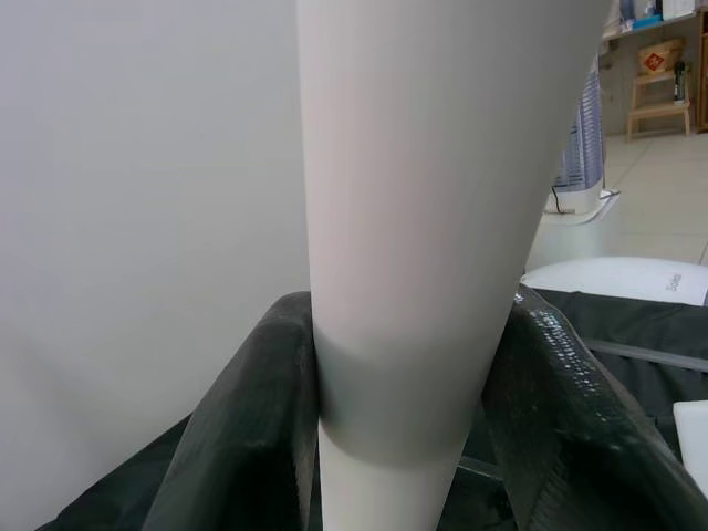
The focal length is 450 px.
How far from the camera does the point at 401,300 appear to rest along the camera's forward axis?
6.2cm

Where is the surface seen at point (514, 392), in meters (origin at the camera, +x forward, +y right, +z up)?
(0.070, 0.025, -0.020)

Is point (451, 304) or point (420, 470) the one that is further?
point (420, 470)

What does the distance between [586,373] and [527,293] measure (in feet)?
0.065

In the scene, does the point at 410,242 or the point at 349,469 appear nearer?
the point at 410,242

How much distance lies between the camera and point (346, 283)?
0.209 feet

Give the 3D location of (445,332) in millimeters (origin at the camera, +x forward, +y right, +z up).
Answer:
(65, 13, -10)

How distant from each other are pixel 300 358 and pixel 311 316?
12mm

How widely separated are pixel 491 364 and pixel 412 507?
0.118 ft

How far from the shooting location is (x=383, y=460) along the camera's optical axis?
0.271 feet

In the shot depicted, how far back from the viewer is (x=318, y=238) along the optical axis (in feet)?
0.213

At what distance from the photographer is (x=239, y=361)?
0.065 m

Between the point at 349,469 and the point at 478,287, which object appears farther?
the point at 349,469

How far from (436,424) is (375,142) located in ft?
0.162

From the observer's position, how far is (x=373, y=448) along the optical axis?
8.1cm

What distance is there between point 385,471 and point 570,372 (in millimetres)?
41

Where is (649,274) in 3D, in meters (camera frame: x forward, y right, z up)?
(0.885, 0.578, -0.021)

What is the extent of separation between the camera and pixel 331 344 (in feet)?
0.235

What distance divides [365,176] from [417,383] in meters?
0.033

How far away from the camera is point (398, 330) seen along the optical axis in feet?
0.211

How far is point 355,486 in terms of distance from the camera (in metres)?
0.089
